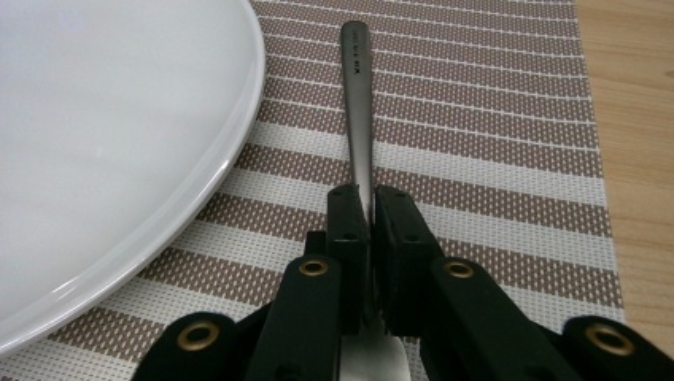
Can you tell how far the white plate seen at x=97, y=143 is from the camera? Its depth is about 12.9 centimeters.
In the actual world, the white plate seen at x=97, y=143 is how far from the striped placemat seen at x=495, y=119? approx 15.3 centimeters
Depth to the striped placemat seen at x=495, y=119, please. Maybe 13.7 centimeters.
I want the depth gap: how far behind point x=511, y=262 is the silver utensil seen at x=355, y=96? I'd say 2.7 centimeters.
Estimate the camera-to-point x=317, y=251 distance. Roughly 8.1 centimeters from the viewpoint.
